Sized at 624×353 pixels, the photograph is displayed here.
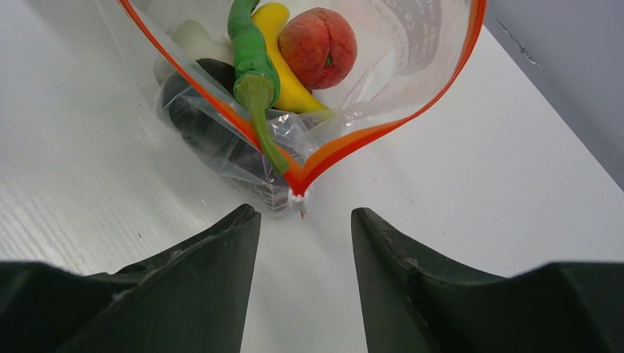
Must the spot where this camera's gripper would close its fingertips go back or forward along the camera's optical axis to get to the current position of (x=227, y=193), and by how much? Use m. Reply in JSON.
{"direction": "forward", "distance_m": 0.138}

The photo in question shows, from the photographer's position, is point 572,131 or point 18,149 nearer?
point 18,149

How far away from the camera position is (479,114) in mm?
424

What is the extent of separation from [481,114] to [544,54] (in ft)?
0.595

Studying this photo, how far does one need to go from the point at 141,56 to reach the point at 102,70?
37 millimetres

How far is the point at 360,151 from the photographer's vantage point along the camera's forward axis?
347mm

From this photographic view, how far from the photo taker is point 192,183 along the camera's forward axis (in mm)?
281

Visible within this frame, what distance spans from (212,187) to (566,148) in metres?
0.500

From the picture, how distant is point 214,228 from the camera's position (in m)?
0.116

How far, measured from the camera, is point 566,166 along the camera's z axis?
44.8cm

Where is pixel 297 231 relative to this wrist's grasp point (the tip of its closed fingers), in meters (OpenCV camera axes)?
(-0.009, 0.034, 0.148)

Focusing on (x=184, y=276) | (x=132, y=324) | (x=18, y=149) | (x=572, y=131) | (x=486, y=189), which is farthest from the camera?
(x=572, y=131)

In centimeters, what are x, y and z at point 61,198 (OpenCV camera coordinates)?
(-19.4, 1.9, 24.5)

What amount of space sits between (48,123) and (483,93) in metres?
0.497

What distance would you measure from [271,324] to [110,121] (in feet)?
0.733

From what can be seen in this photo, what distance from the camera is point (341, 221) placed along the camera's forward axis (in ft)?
1.031

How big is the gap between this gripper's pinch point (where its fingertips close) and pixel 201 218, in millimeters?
156

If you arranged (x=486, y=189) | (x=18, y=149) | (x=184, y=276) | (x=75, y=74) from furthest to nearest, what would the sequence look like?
(x=486, y=189), (x=75, y=74), (x=18, y=149), (x=184, y=276)

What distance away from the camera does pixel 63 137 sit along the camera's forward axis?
0.258m

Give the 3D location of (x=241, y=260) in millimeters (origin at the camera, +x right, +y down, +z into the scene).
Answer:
(-24, 31, 114)

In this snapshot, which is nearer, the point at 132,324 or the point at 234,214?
the point at 132,324

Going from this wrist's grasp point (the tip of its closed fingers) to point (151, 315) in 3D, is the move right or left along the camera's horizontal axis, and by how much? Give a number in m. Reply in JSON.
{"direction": "left", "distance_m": 0.023}

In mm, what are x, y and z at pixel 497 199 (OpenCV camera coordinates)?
(231, 30, 388)

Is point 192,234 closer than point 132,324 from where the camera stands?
No

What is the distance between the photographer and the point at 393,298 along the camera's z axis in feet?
0.250

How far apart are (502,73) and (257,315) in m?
0.470

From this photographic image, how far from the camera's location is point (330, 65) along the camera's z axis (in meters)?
0.249
